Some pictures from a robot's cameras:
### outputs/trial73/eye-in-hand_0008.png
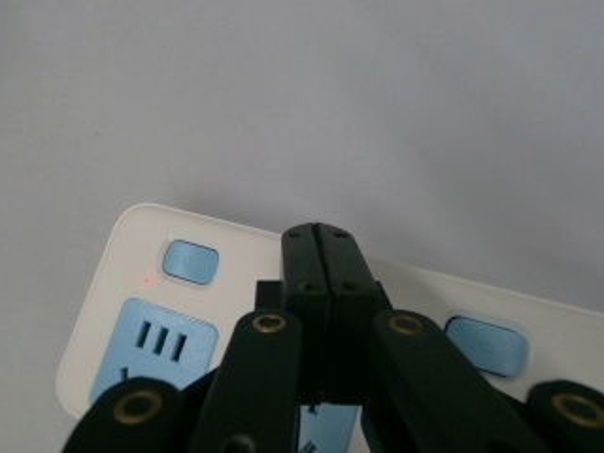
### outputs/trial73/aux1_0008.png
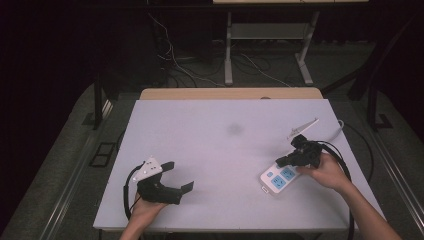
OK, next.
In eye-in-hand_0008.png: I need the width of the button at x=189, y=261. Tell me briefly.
The button at x=189, y=261 has a width of 1.2 centimeters.
